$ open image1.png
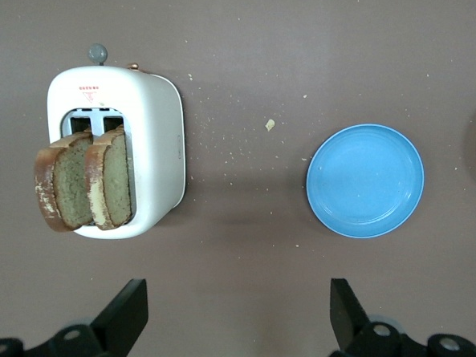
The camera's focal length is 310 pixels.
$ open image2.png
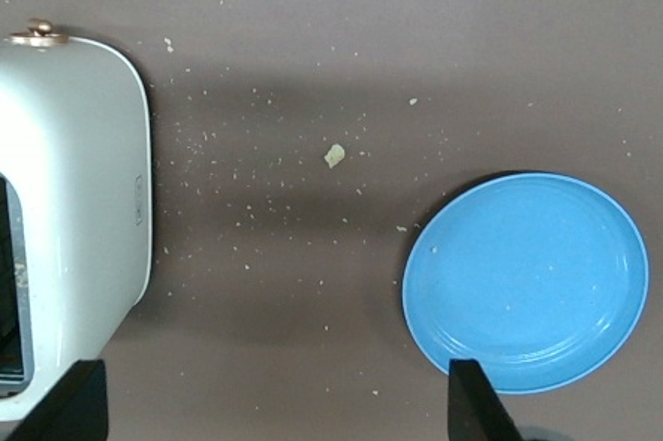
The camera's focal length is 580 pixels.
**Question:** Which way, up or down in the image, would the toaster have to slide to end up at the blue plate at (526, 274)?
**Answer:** down

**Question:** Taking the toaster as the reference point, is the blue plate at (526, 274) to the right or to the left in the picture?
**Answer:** right

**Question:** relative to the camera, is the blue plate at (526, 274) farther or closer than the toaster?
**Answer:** farther

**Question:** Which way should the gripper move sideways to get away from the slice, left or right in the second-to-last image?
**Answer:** right

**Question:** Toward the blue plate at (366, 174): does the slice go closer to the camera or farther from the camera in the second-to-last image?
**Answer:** farther

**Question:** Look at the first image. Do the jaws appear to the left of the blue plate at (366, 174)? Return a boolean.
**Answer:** True

